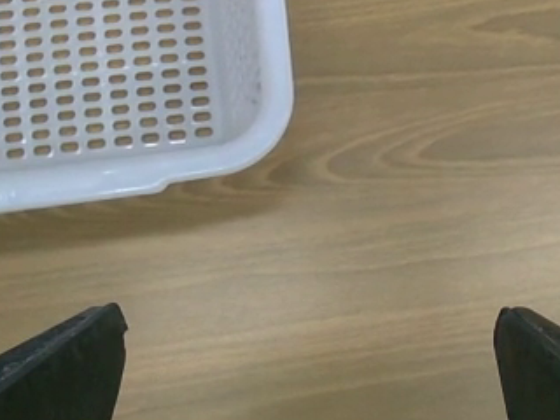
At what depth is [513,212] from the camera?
40.4cm

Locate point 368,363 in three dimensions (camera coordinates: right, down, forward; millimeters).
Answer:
(52, 89, 392)

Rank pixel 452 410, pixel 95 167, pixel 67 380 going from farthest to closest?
pixel 452 410 > pixel 95 167 > pixel 67 380

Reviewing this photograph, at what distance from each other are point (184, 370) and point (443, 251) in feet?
0.547

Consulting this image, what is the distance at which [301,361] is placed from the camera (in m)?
0.394

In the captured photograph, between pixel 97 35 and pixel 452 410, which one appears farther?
pixel 97 35

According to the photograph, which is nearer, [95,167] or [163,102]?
[95,167]

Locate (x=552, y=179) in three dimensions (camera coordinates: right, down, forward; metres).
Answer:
(0.166, -0.019, 0.407)

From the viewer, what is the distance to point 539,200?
0.405m

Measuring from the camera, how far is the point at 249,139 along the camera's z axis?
12.15 inches

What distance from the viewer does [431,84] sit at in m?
0.420

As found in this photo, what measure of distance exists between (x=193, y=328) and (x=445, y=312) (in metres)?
0.148

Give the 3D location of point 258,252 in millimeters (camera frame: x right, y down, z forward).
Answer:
(-12, 26, 406)

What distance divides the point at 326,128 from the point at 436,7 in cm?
10.5

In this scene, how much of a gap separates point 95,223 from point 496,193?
0.786 feet

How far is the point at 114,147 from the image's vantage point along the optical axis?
414mm

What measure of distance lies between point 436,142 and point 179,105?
0.157 metres

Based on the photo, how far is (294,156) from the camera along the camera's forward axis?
41.5cm

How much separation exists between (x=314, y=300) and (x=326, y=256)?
0.088 ft

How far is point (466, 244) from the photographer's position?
0.402m

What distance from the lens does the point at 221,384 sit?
1.291ft

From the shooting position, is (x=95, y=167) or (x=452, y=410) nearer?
(x=95, y=167)

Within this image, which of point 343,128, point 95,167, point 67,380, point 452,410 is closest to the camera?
point 67,380
